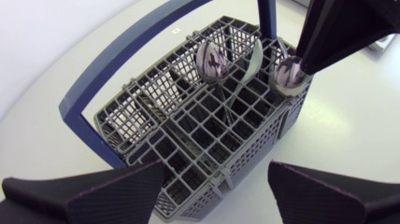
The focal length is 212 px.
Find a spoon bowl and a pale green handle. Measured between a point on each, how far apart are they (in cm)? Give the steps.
Spoon bowl: pixel (210, 58), depth ≈ 19.1 cm
Pale green handle: pixel (254, 54), depth ≈ 18.5 cm
Offset across the image ≈ 4.0 cm
Depth offset = 19.1 - 18.5 = 0.6 cm
Distance = √(offset across the image² + depth offset²) = √(4.0² + 0.6²) = 4.0 cm
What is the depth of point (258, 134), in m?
0.177
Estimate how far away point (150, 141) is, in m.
0.187
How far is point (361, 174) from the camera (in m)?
0.247
